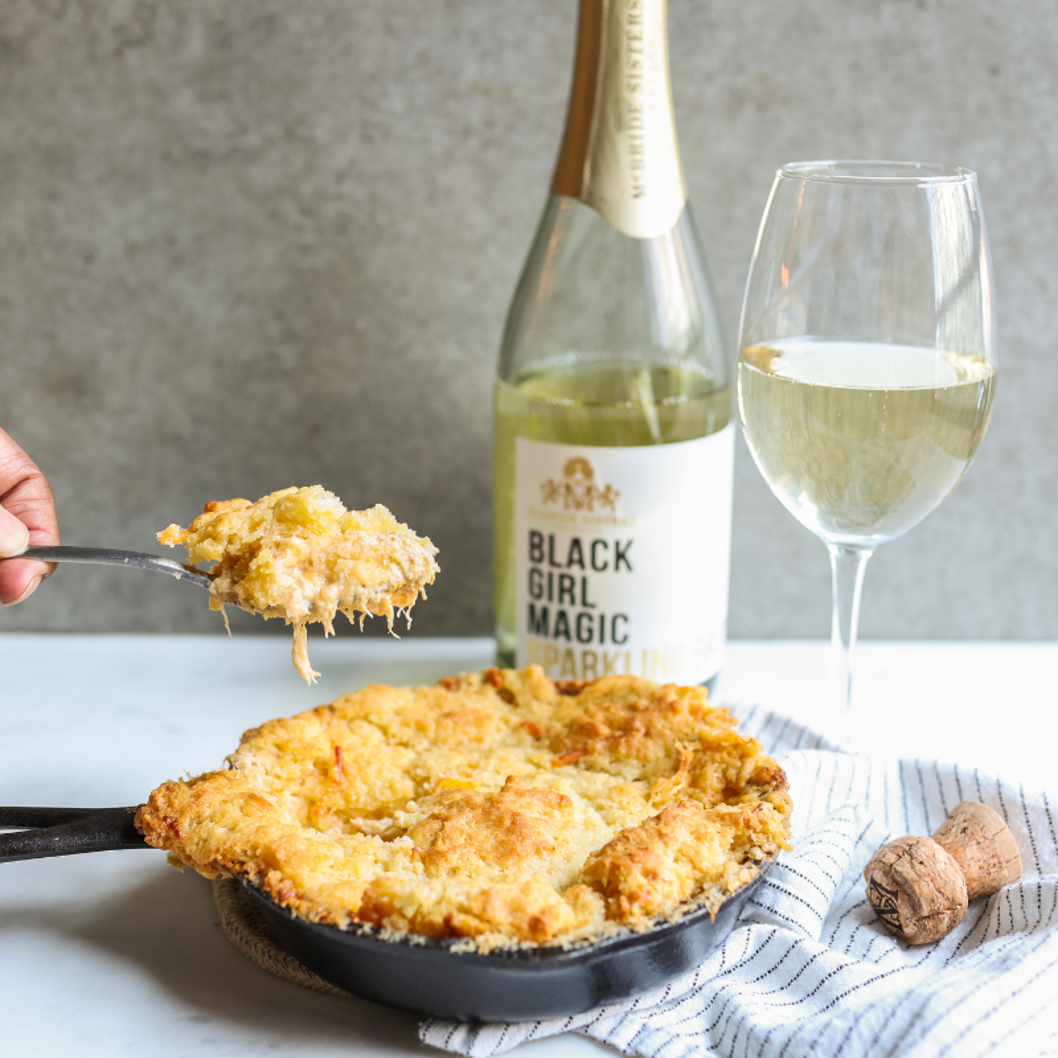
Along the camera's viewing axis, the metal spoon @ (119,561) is 53 cm out.
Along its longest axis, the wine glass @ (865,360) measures 19 cm.
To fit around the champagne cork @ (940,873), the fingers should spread 3 cm.
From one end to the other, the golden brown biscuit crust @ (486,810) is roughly 19 cm.
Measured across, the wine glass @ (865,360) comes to 8 cm.
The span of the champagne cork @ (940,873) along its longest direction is 5 cm.
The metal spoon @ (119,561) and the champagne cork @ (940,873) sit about 27 cm from each other.
